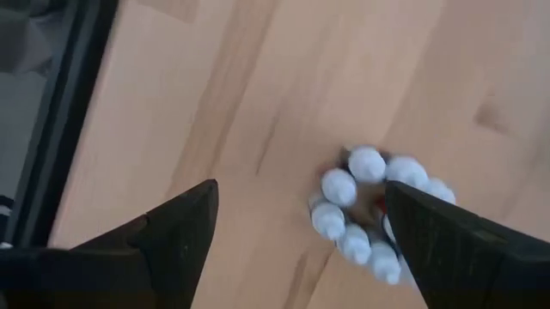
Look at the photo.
the tiny white-capped bottle at pixel x=354, y=243 alignment move from the gripper's centerline: Right: 1 inch, then down: 2 inches.
the white cylinder at pixel x=365, y=161 left-right relation to gripper: Right.
